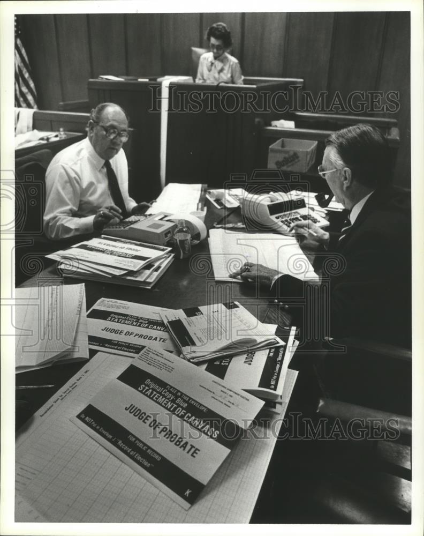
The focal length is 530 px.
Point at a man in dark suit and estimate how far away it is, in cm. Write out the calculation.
Location: (358, 245)
Edges: (357, 335), (362, 124)
Size in pixels = √((362 - 357)² + (335 - 124)²) = 211 px
Actual size ≈ 70.3 cm
Depth = focal length · actual size / size in pixels = 530 · 70.3 / 211 = 176.6 cm
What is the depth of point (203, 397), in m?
1.385
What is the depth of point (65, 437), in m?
1.312
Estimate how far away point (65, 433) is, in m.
1.317
